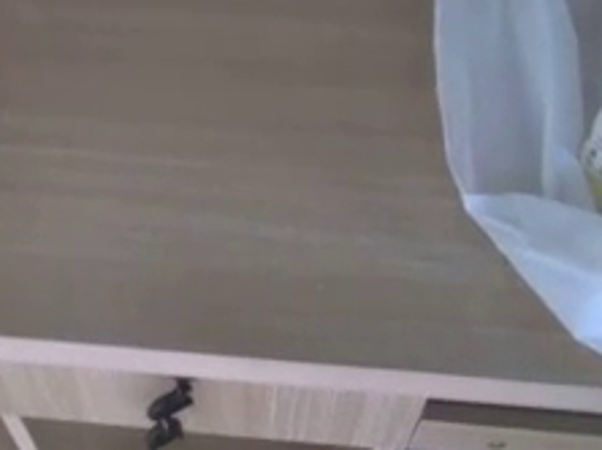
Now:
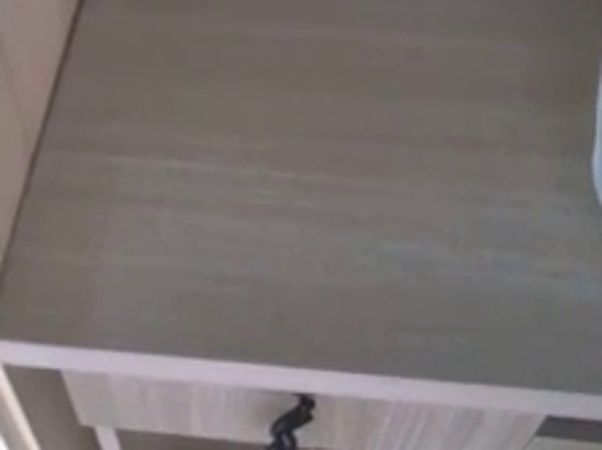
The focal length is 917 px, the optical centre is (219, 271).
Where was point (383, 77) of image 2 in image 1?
[276, 65]
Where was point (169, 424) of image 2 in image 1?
[65, 411]
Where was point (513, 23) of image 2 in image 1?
[410, 11]
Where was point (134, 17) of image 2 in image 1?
[32, 8]
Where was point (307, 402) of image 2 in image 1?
[184, 385]
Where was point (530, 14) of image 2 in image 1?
[427, 3]
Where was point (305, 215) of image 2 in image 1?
[186, 201]
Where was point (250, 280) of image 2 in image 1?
[127, 265]
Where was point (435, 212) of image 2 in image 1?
[316, 197]
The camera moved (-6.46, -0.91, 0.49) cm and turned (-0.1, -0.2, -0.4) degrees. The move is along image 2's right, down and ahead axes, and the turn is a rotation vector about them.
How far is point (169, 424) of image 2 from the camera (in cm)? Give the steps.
Match in image 1: (65, 411)
Lens distortion: small
Corrected for the turn = (65, 411) rotated by (0.1, 0.2, 0.4) degrees = (67, 408)
Parallax in x = 67 - 169 = -102 px
Pixels from centre = 67 - 219 = -152 px
Depth = (focal length * move right - pixels from centre * move ahead) / parallax = (917 * (-6.46) - (-152) * 0.49) / (-102) = (-5923.82 - (-74.48)) / (-102) = -5849.34 / (-102) = 57.3 cm
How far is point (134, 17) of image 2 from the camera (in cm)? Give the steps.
Match in image 1: (32, 8)
Lens distortion: small
Corrected for the turn = (32, 8) rotated by (0.1, 0.2, 0.4) degrees = (37, 5)
Parallax in x = 37 - 134 = -97 px
Pixels from centre = 37 - 219 = -182 px
Depth = (focal length * move right - pixels from centre * move ahead) / parallax = (917 * (-6.46) - (-182) * 0.49) / (-97) = (-5923.82 - (-89.18)) / (-97) = -5834.64 / (-97) = 60.2 cm
